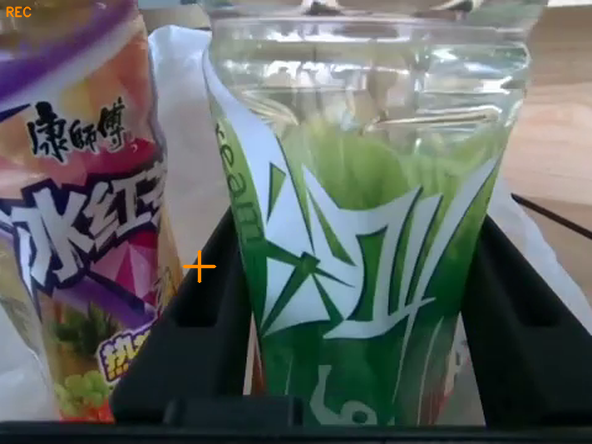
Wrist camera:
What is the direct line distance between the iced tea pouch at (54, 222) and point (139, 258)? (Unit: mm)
approximately 25 millimeters
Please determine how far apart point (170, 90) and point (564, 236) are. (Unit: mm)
approximately 285 millimeters
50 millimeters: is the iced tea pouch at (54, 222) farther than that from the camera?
yes
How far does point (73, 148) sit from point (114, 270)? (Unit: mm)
approximately 36 millimeters
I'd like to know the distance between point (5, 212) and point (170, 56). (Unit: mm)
approximately 136 millimeters
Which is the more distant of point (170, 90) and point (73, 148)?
point (170, 90)
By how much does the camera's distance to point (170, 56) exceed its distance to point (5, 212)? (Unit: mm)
approximately 109 millimeters
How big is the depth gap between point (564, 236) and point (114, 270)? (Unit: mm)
approximately 170 millimeters
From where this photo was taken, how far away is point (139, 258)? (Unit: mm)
approximately 120 millimeters
